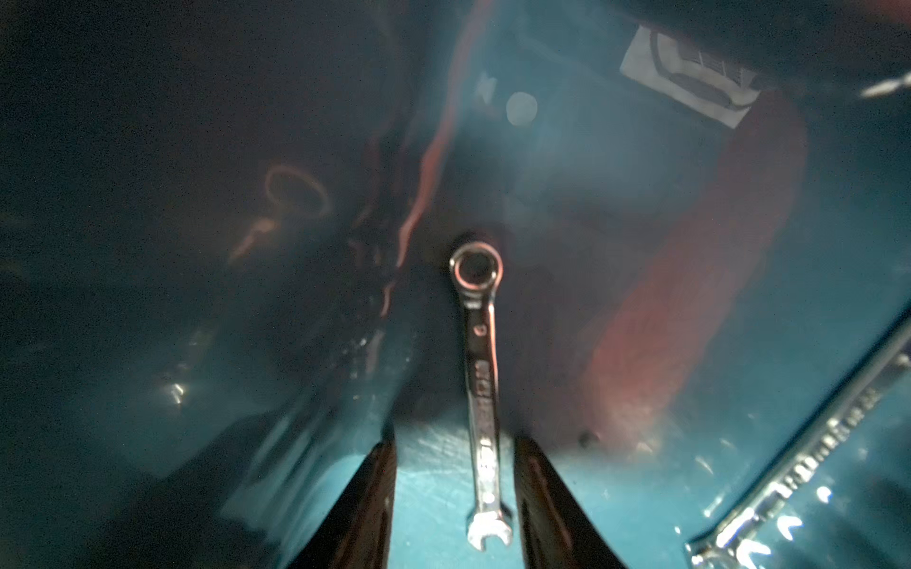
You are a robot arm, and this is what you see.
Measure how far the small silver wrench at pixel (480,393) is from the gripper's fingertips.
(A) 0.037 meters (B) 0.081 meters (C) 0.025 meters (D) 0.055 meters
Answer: (C) 0.025 meters
